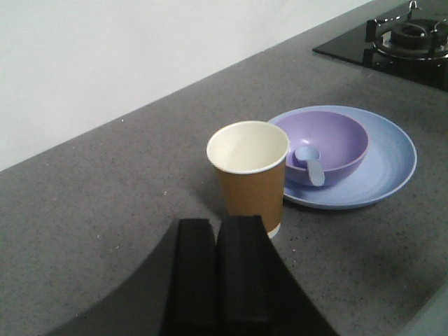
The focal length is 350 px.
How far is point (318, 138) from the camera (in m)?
0.526
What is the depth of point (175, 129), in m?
0.646
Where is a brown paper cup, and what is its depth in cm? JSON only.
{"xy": [250, 176], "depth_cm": 34.3}
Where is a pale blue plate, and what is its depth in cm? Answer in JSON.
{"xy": [389, 151], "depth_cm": 49.7}
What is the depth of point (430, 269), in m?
0.364
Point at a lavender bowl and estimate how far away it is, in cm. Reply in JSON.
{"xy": [335, 139], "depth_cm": 51.2}
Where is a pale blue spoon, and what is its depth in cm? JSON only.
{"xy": [311, 164], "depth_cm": 42.2}
